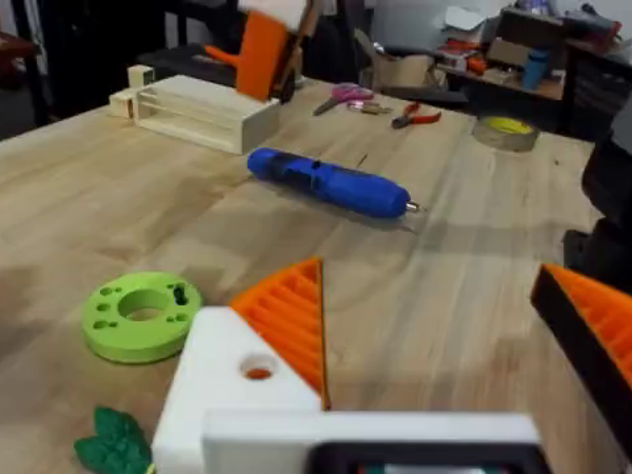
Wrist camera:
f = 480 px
Looking at this picture, how long is the blue screwdriver near [361, 191]?
A: 21.9cm B: 10.0cm
Answer: A: 21.9cm
Am I right that the blue screwdriver near [361, 191] is wider than 2cm?
A: Yes B: No
Answer: A: Yes
Tell me how far into the scene the blue screwdriver near [361, 191] sits, measured from the camera.
A: 34.5cm B: 54.0cm
Answer: B: 54.0cm
What's the straight distance from the lime-green disc near [141, 308] over to the blue screwdriver near [361, 191]?
A: 77.7cm B: 26.8cm C: 45.7cm
Answer: B: 26.8cm
